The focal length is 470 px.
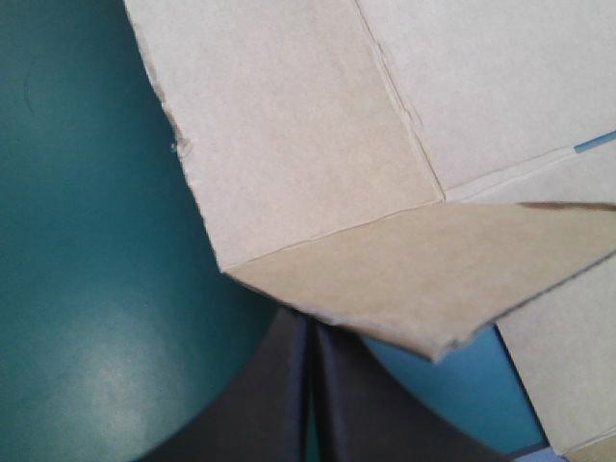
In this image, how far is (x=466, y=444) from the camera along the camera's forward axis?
0.060 metres

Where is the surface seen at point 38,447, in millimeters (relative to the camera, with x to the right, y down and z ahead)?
(-102, 92, 184)

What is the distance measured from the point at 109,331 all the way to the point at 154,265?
1.22 inches

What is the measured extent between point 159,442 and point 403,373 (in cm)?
9.8

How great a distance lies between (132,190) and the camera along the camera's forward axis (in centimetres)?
20.3

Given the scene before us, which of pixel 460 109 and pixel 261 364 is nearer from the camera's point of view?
pixel 261 364

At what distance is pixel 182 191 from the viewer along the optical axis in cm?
20.2

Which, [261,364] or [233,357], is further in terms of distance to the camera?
[233,357]

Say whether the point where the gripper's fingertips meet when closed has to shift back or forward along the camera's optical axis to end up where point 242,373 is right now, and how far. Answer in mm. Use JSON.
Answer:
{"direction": "back", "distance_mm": 38}

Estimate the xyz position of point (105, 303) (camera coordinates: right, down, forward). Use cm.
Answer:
(-8.0, 3.9, 19.4)

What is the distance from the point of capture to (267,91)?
0.192 meters

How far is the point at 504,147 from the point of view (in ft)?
0.667

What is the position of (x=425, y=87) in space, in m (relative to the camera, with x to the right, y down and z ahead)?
(0.053, -0.053, 0.209)

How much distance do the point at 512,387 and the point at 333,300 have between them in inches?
4.62

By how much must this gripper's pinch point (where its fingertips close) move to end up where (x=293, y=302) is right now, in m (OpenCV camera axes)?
(-0.004, -0.009, -0.008)

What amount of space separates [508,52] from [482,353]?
129 millimetres

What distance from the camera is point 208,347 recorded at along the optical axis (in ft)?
0.623

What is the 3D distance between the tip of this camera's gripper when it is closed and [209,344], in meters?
0.084

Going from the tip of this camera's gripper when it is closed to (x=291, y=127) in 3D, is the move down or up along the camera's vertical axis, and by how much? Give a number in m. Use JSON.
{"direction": "up", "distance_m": 0.064}

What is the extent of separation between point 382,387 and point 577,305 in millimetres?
149

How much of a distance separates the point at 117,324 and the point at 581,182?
199 mm

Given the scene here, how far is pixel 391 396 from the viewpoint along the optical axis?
74mm

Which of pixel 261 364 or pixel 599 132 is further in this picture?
pixel 599 132

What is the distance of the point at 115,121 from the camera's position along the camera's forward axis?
209 mm

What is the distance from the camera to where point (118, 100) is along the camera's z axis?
0.692ft
